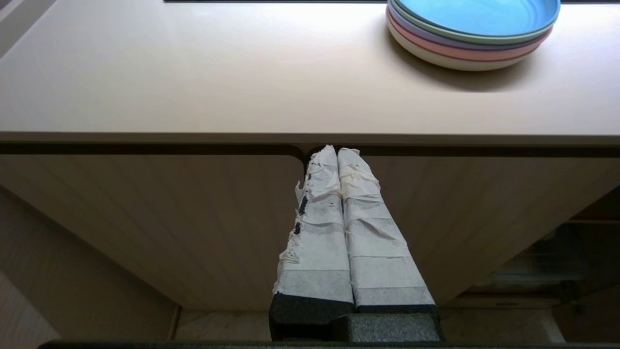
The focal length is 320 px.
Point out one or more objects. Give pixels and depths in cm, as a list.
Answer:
- counter (193, 72): 33.7 cm

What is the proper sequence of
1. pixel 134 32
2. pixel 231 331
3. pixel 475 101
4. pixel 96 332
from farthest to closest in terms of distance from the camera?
pixel 231 331, pixel 96 332, pixel 134 32, pixel 475 101

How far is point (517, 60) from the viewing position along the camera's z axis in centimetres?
31.6

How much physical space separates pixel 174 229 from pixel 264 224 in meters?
0.14

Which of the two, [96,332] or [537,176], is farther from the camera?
[96,332]

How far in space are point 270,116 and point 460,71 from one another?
211mm

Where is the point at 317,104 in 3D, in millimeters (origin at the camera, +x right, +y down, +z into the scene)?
(7, -73, 310)

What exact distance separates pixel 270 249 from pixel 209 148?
0.27 m

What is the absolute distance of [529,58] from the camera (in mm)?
348

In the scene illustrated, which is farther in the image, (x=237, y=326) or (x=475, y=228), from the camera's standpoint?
(x=237, y=326)

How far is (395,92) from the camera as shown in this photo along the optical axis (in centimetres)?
31.8

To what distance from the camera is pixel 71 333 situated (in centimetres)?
53.7

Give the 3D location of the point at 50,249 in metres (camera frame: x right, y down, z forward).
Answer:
(-0.403, 0.110, 0.483)

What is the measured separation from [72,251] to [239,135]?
0.44m

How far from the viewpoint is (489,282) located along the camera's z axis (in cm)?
82.4

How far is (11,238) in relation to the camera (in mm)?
422

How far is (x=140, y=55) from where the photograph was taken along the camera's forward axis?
35.6 centimetres

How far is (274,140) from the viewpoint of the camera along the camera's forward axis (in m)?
0.30
